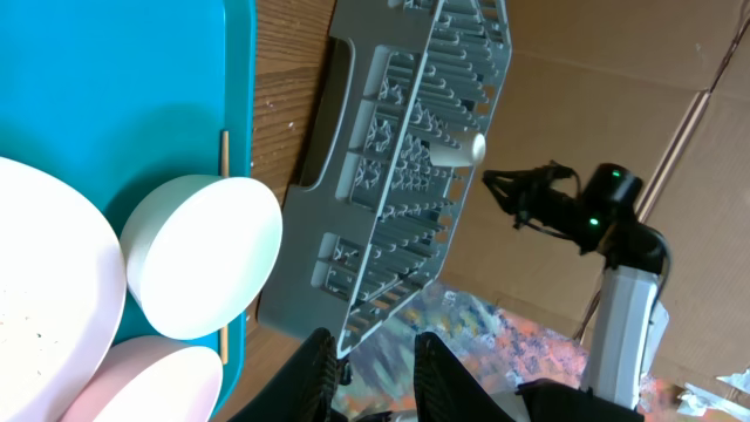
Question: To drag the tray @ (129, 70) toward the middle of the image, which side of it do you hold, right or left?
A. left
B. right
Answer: B

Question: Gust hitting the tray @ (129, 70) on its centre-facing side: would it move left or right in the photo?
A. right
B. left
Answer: B

